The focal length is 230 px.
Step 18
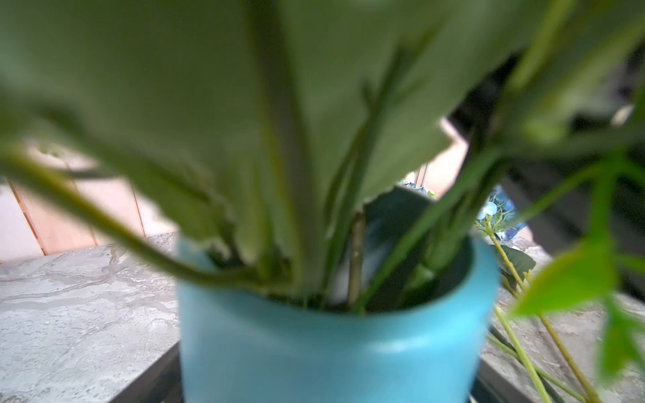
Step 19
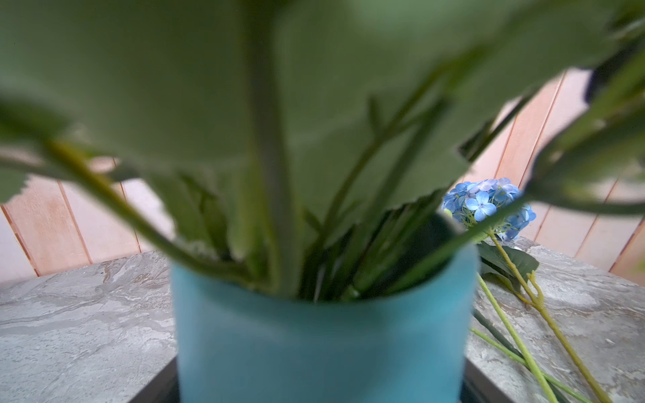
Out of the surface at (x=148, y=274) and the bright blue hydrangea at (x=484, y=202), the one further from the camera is the bright blue hydrangea at (x=484, y=202).
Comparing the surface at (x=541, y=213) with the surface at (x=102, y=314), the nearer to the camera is the surface at (x=102, y=314).
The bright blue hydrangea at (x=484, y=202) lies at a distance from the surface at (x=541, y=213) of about 245 millimeters.
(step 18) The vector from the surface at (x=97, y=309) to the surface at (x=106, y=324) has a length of 31 millimeters.
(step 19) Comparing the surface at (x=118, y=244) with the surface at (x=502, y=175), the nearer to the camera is the surface at (x=118, y=244).
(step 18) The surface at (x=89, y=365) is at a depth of 221 millimeters.
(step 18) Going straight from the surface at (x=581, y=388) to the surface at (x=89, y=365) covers 501 millimeters.
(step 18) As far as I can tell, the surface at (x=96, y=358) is 227 millimeters from the camera.
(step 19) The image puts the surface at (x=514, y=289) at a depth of 344 millimeters.
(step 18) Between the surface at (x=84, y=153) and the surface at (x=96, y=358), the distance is 293 millimeters.
